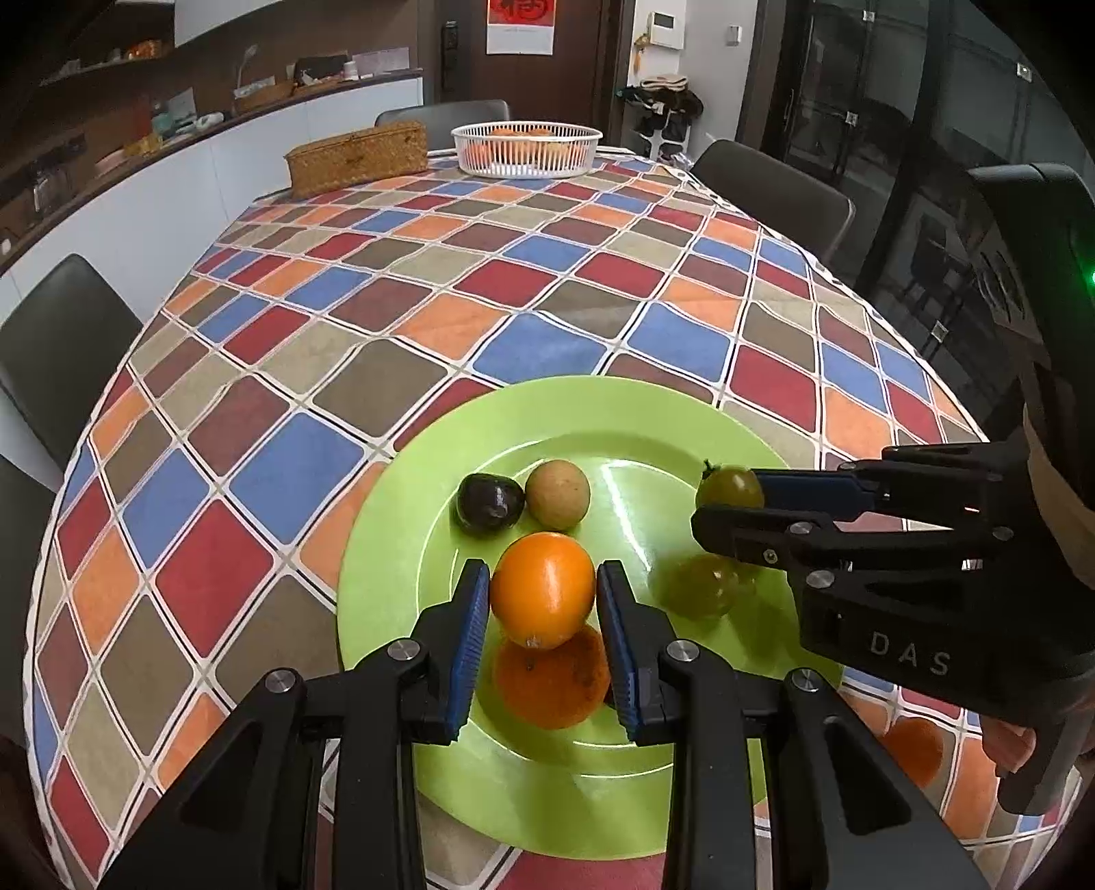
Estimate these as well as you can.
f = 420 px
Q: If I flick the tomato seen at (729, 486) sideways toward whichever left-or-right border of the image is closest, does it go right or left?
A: right
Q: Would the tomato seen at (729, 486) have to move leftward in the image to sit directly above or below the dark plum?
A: yes
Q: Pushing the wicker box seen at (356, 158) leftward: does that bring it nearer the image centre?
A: no
